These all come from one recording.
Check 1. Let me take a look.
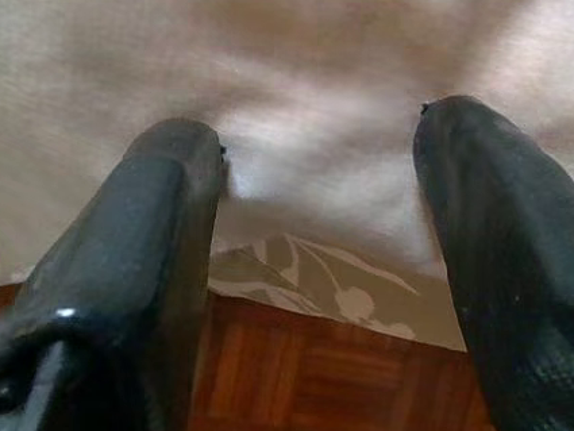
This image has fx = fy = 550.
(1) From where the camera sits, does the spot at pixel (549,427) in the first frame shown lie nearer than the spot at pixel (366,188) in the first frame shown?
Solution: yes
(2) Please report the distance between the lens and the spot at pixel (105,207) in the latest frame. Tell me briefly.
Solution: It's 0.066 m away.
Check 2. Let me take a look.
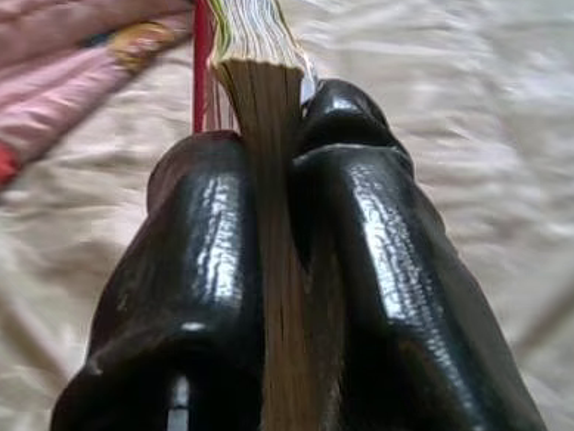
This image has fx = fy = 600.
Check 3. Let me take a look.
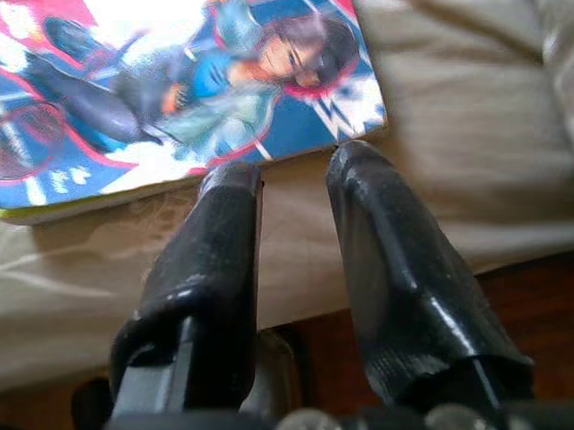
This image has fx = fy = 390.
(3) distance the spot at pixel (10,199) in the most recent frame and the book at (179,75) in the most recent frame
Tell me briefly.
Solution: About 0.110 m.
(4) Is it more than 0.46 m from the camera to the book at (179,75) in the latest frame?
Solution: no
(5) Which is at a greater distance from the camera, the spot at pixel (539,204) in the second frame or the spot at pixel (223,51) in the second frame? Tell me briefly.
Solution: Looks like the spot at pixel (539,204) in the second frame.
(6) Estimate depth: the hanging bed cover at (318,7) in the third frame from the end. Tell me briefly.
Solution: Roughly 0.088 m.
